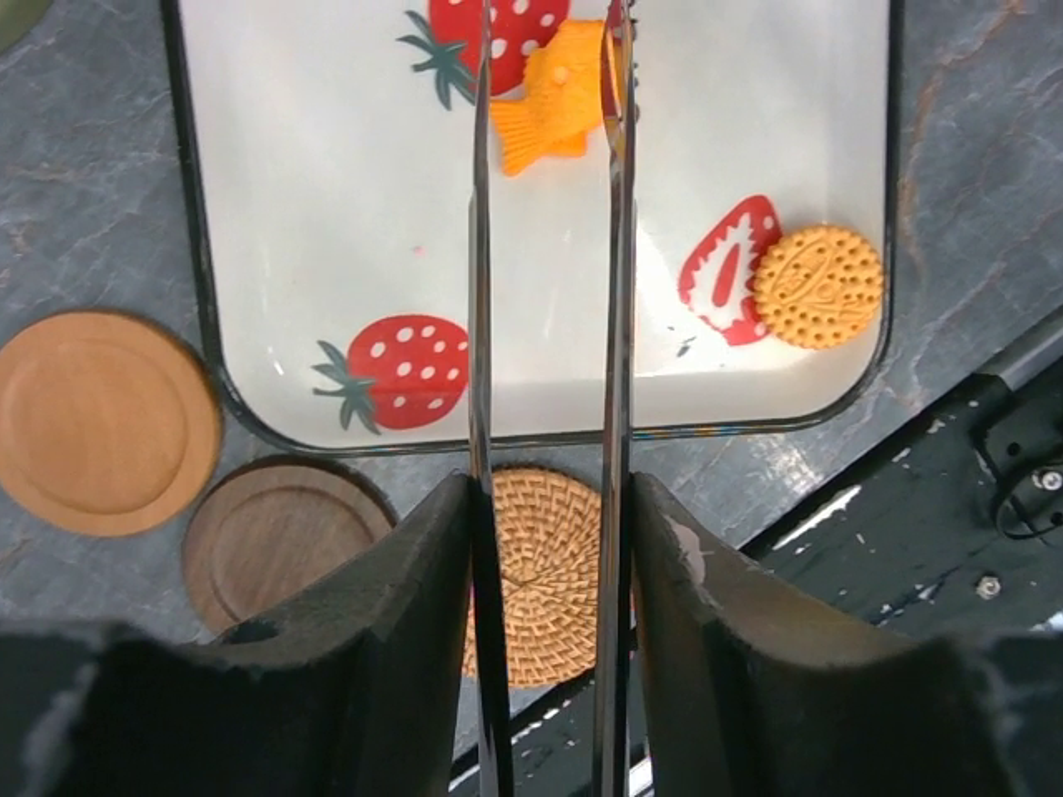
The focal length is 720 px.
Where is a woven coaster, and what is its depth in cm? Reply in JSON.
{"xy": [545, 502], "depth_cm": 29.6}
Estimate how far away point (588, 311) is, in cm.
28.7
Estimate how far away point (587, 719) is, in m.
0.323
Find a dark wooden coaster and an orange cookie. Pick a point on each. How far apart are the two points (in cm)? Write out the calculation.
Dark wooden coaster: at (291, 518), depth ~ 29.0 cm
Orange cookie: at (819, 281), depth ~ 27.6 cm
Difference across the image ~ 22.9 cm
Depth difference = 29.0 - 27.6 = 1.4 cm
Total distance = sqrt(difference across the image**2 + depth difference**2) = sqrt(22.9**2 + 1.4**2) = 22.9 cm
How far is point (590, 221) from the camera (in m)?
0.281
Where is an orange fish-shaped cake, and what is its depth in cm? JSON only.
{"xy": [545, 123], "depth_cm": 26.3}
